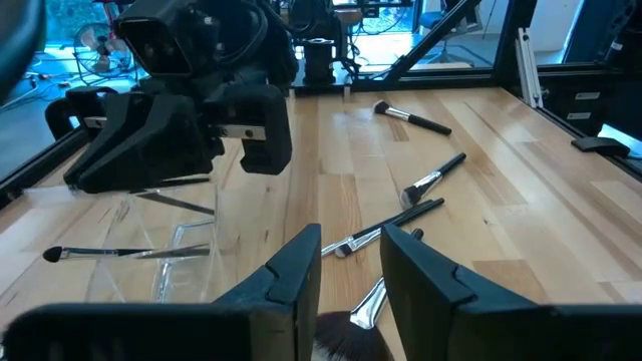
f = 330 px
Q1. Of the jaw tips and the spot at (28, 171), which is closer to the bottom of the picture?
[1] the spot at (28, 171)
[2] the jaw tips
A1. [2]

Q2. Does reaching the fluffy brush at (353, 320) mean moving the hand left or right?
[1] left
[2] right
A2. [2]

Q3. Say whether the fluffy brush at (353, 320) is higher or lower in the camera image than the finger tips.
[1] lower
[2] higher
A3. [1]

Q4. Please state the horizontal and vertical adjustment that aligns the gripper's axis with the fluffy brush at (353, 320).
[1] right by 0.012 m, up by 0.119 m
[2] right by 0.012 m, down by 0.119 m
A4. [2]

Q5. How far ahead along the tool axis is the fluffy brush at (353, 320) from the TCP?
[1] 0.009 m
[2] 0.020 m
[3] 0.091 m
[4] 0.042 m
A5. [3]

